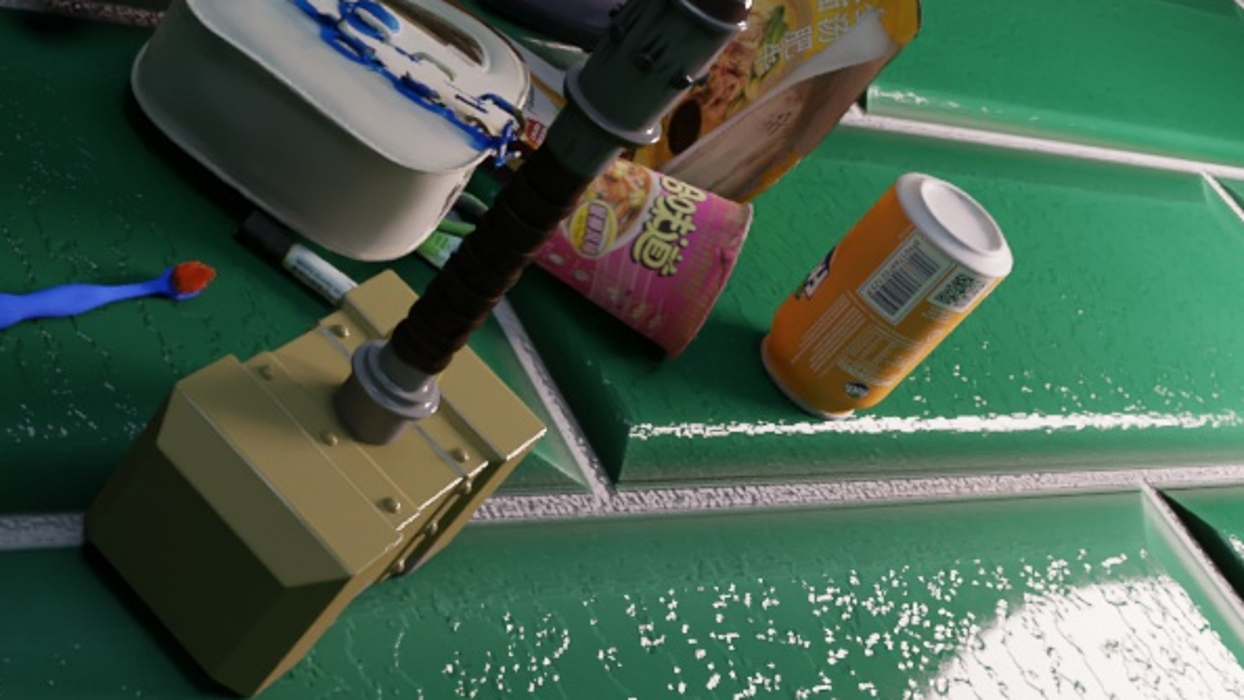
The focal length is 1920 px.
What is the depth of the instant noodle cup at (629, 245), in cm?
107.4
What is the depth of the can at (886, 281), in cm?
110.8
